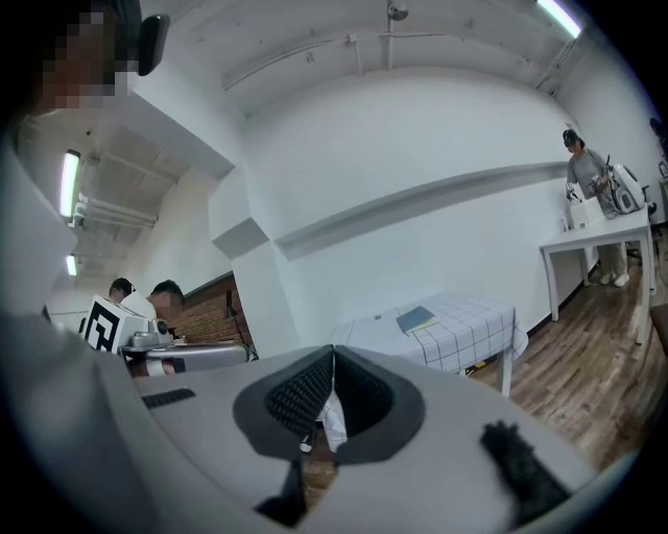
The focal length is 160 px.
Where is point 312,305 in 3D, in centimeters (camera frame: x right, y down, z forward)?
(-16.3, 28.0, 109.5)

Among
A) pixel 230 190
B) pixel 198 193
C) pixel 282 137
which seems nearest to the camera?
pixel 230 190

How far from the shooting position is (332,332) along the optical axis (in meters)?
1.065

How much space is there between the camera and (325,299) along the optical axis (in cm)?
108.0

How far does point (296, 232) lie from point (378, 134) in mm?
885

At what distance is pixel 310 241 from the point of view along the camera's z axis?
109.8cm

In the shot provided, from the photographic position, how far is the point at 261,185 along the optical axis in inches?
39.88

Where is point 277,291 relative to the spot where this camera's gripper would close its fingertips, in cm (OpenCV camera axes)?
(-35.5, 10.7, 83.0)

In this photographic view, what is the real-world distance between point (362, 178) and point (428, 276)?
0.763m

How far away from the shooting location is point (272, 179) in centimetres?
99.6

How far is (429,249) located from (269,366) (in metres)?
1.121

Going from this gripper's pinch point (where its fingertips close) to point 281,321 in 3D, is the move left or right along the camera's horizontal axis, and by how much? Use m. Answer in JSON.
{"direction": "left", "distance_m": 0.333}

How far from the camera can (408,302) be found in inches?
38.67

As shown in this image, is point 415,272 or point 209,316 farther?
point 209,316

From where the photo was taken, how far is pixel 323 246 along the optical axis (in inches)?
42.69

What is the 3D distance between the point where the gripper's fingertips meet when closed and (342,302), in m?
0.975

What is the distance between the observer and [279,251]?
102.2cm

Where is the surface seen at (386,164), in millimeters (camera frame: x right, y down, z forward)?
(322, -640, 864)

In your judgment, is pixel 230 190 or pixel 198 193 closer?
pixel 230 190

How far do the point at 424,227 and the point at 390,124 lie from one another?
78.6cm

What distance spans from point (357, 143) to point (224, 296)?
5.303ft

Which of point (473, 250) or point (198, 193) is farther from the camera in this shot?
point (198, 193)

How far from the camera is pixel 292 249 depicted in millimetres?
1122

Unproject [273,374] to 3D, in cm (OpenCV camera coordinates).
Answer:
(-3.0, 5.4, 6.6)

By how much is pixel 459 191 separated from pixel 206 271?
210.7cm

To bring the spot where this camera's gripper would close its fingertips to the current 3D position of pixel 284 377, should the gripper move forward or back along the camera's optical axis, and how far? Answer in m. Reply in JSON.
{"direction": "back", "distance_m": 0.042}

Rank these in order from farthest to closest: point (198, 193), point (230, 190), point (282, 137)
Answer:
point (198, 193) → point (282, 137) → point (230, 190)
